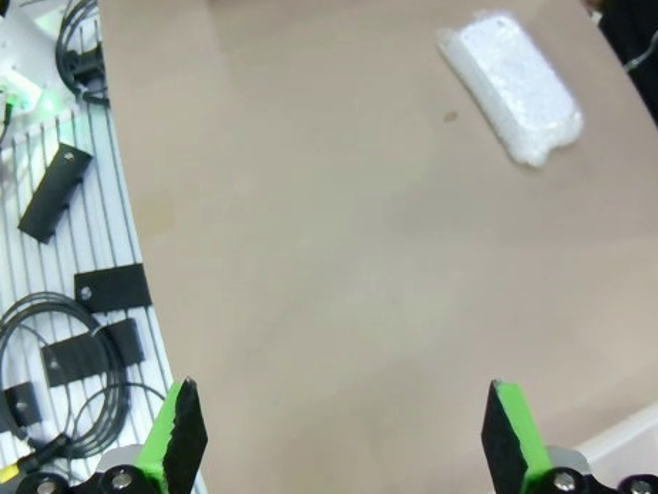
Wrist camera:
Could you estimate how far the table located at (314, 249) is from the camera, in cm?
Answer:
50.5 cm from the camera.
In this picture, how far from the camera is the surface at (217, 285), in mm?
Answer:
I'd estimate 503 mm.
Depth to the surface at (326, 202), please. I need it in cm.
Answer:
Its depth is about 51.5 cm.
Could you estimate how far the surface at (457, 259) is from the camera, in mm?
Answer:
The depth is 492 mm.
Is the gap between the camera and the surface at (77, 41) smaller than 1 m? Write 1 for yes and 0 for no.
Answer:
1
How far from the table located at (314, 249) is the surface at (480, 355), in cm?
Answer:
Around 19.1 cm, point to point.
